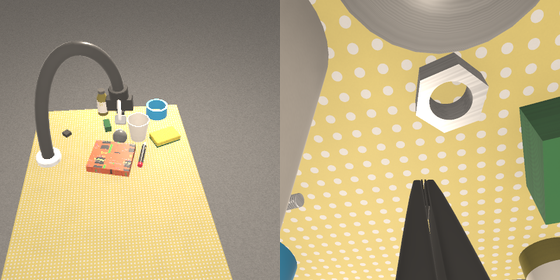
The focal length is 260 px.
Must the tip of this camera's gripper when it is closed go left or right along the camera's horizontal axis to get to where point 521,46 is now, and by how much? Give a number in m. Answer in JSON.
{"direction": "right", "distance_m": 0.038}

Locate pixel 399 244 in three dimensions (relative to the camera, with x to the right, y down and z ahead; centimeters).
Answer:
(-1.5, 7.3, 18.1)

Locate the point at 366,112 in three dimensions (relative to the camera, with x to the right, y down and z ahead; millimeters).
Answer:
(-25, -13, 118)

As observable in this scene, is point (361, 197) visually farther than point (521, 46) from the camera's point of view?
Yes

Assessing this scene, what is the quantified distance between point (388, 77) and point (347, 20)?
0.086ft

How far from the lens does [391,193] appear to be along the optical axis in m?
0.15

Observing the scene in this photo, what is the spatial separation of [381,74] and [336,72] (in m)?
0.02

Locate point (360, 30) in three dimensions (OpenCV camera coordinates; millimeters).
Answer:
(-22, -42, 96)

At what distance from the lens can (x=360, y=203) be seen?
0.15m

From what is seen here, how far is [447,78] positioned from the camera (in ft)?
0.31

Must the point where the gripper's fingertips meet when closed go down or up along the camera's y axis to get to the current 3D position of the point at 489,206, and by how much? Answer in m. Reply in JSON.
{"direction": "down", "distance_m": 0.022}

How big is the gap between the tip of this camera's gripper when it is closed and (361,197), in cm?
6.0

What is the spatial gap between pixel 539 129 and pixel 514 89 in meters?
0.02

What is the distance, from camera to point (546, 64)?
0.11m

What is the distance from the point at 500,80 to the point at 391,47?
4.7 cm

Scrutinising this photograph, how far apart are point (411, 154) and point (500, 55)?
0.06m

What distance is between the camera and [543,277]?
0.17 meters

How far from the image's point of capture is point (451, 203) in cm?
15.6

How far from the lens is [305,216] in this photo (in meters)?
0.16

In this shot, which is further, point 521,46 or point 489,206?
point 489,206

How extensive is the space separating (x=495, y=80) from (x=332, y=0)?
0.231ft

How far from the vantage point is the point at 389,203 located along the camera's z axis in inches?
6.10

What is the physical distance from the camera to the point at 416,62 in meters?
0.10
